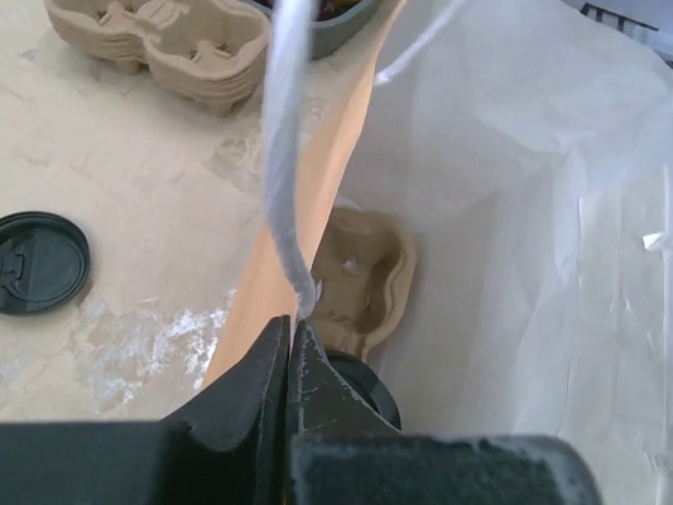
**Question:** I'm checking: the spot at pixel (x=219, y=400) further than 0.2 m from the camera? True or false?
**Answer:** false

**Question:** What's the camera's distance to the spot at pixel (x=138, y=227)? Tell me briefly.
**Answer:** Somewhere near 0.433 m.

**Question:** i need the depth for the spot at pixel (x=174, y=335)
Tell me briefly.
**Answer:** Looks like 0.398 m.

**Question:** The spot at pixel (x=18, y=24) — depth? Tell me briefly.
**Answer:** The spot at pixel (x=18, y=24) sits about 0.514 m away.

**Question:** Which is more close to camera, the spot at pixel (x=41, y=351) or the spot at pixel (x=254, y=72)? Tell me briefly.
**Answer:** It's the spot at pixel (x=41, y=351).

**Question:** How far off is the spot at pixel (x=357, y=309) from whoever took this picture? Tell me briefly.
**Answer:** It's about 0.391 m away.

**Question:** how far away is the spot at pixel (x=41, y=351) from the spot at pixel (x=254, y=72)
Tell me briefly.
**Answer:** That's roughly 0.300 m.

